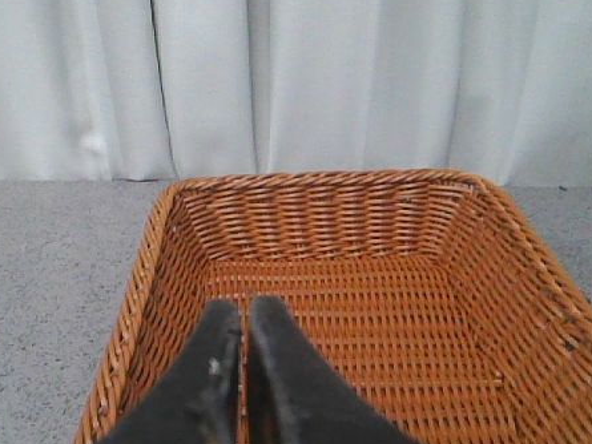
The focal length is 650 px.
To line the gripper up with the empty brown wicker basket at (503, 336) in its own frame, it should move 15 centimetres right and 14 centimetres down.
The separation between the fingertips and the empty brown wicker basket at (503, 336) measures 31 centimetres.
